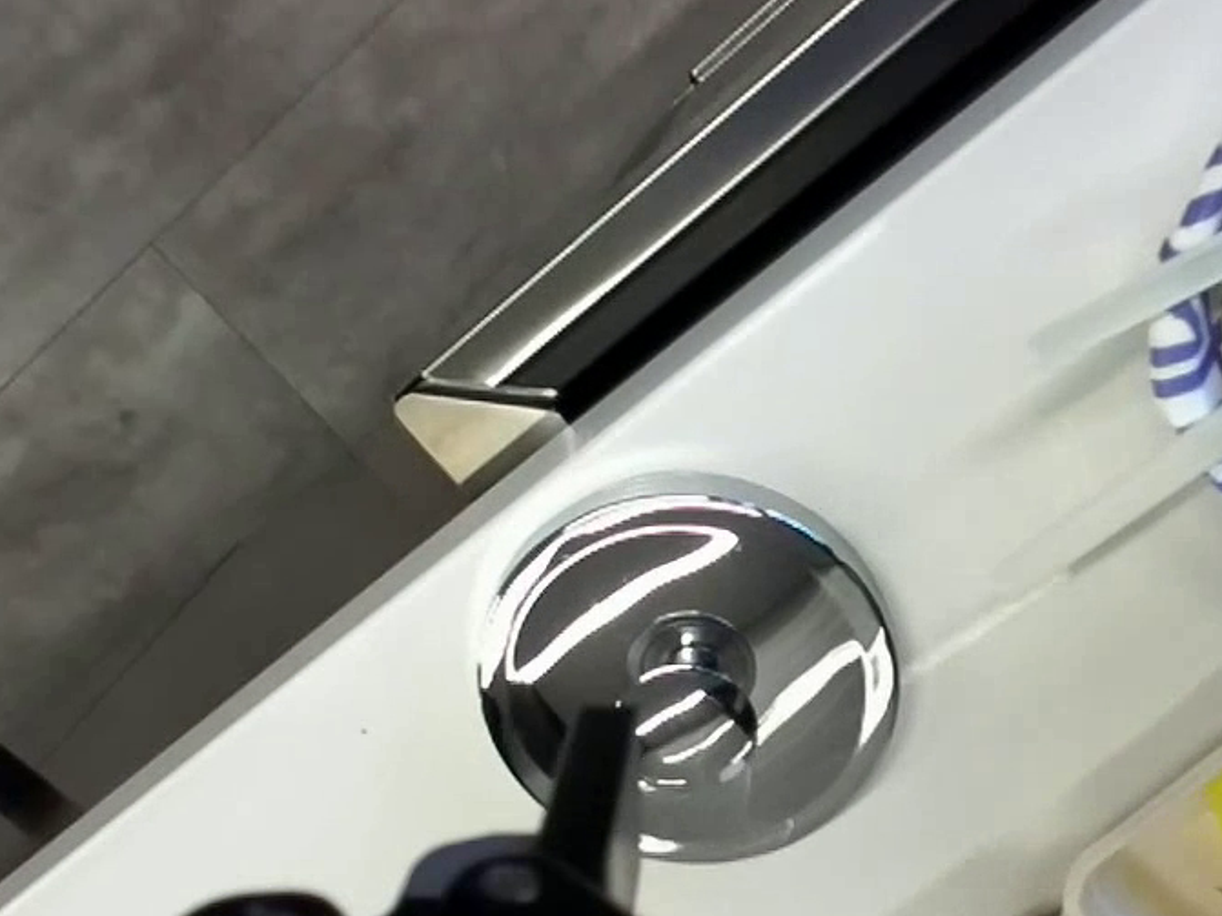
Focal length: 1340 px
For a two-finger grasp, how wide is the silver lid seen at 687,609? ~12.5cm.
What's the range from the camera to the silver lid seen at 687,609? ~39.6cm.
